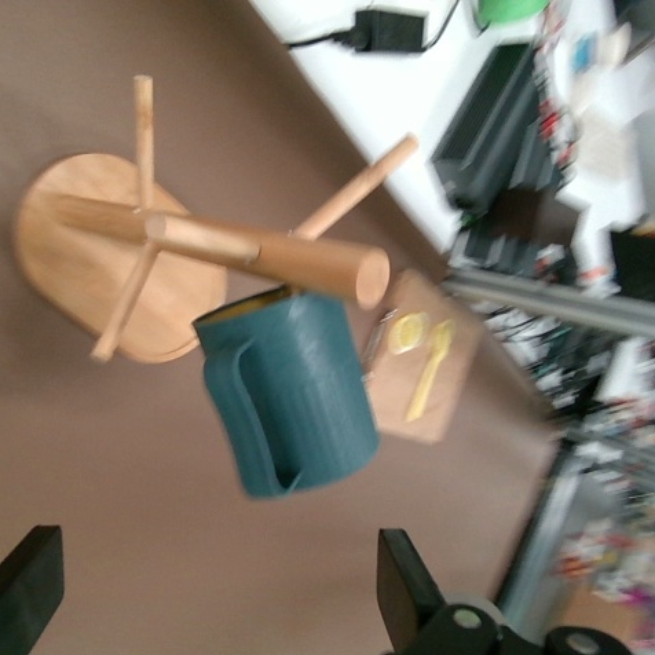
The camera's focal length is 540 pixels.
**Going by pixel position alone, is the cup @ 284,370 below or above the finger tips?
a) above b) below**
a

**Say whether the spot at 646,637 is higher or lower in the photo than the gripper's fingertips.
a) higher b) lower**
b

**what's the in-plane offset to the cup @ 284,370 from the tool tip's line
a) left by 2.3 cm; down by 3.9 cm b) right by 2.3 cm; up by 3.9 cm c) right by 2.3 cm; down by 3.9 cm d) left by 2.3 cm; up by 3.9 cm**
b

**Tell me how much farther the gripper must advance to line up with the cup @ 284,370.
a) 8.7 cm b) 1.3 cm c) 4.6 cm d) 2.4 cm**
a

